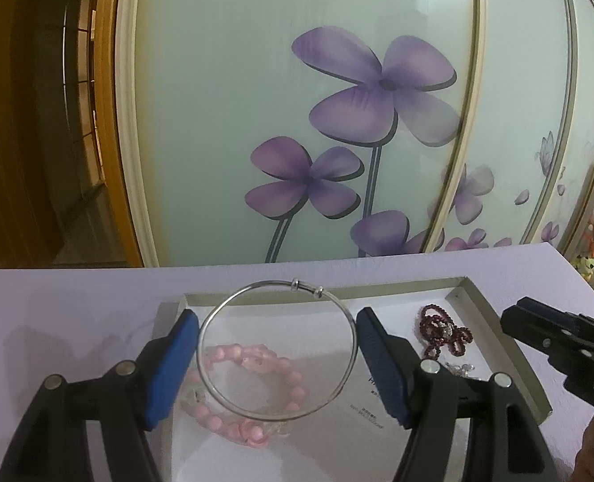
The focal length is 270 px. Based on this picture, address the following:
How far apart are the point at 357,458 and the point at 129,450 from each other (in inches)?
6.18

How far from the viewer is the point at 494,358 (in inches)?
7.89

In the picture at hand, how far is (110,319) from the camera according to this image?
0.20 meters

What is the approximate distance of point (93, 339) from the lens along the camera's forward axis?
177 mm

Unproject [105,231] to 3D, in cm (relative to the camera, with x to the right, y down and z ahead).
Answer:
(-135.3, -7.1, 159.3)

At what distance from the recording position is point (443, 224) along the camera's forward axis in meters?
0.77

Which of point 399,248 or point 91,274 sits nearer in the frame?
point 91,274

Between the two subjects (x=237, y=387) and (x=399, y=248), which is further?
(x=399, y=248)

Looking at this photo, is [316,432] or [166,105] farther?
[166,105]

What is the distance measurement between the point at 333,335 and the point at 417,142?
581 mm

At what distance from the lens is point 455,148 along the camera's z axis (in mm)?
641

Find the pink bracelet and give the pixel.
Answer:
[253,381]

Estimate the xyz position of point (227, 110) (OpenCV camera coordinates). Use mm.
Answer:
(-134, -259, 481)

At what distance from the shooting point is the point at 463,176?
740 mm

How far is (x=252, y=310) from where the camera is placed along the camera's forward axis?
0.737ft

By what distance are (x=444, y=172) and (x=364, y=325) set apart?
28.76 inches

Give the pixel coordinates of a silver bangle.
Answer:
(277, 350)

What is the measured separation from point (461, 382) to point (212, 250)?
0.65m

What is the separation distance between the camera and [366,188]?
2.160 feet

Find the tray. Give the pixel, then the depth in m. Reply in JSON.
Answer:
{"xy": [497, 333], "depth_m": 0.211}
